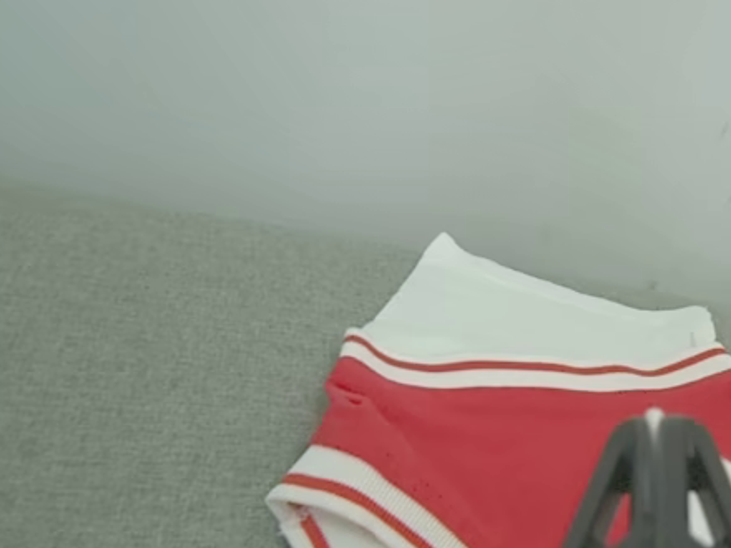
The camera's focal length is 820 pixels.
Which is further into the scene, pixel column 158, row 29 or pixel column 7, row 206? pixel column 158, row 29
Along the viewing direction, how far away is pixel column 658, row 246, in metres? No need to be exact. 0.51 meters
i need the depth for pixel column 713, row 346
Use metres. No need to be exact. 0.32 meters
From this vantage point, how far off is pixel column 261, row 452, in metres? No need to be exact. 0.24 meters
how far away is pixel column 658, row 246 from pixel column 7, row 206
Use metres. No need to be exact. 0.35 meters
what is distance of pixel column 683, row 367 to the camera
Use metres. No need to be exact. 0.31 meters
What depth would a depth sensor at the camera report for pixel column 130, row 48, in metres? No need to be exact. 0.45 meters
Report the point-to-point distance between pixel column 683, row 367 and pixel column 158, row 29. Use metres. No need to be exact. 0.29 meters
